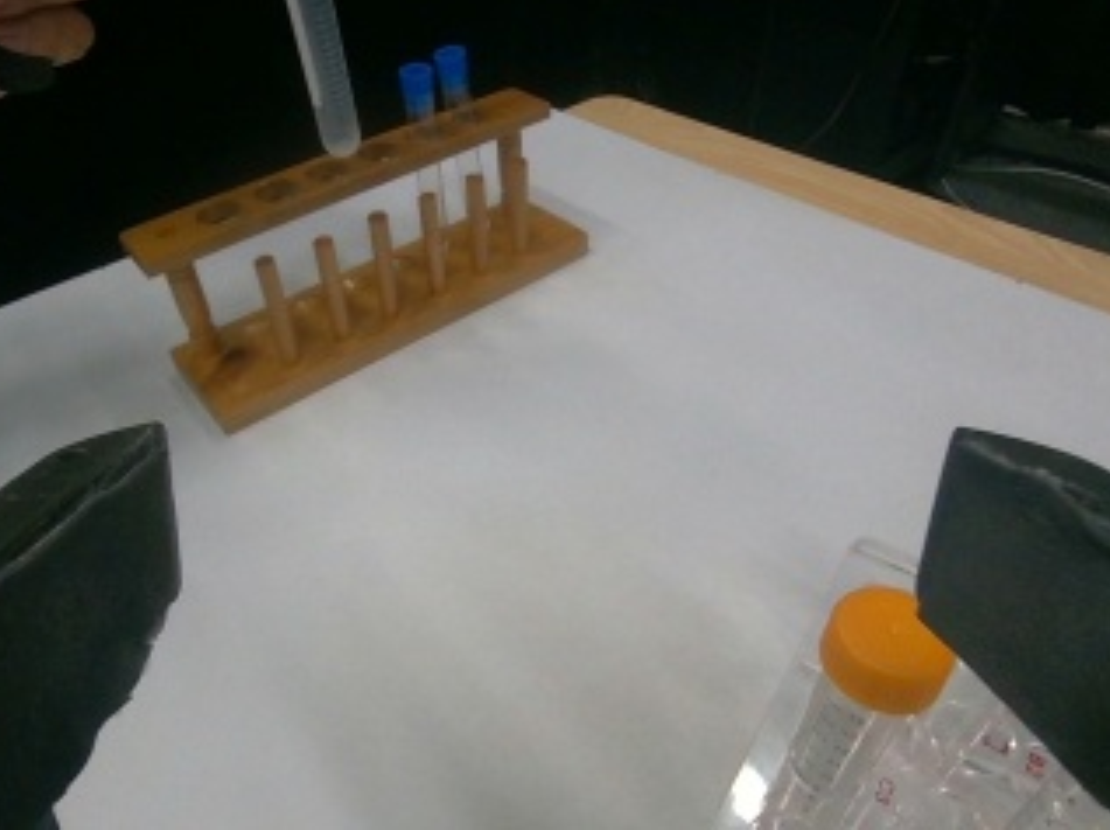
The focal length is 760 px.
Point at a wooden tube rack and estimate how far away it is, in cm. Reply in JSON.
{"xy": [253, 362], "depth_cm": 38.7}
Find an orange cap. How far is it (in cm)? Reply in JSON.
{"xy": [884, 660], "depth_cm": 13.4}
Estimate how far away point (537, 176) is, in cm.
54.9
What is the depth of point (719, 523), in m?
0.307
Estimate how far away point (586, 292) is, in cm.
43.5
